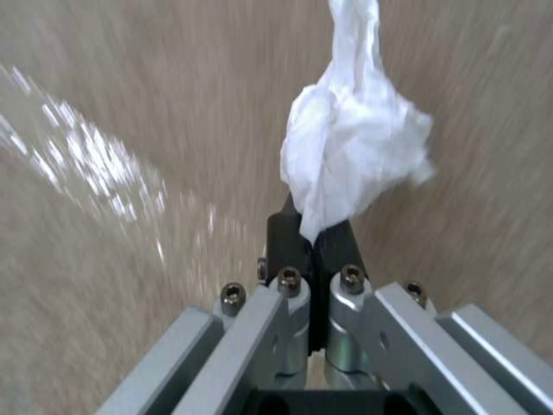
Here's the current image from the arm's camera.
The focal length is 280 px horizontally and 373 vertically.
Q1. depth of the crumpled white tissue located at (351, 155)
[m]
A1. 0.116 metres

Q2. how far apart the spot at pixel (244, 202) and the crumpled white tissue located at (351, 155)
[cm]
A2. 7.0 centimetres

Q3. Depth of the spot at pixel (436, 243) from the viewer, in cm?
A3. 14.5 centimetres

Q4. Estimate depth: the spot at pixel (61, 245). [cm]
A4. 17.6 centimetres

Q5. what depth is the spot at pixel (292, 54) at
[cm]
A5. 17.4 centimetres

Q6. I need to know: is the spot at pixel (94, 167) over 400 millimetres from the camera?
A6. No

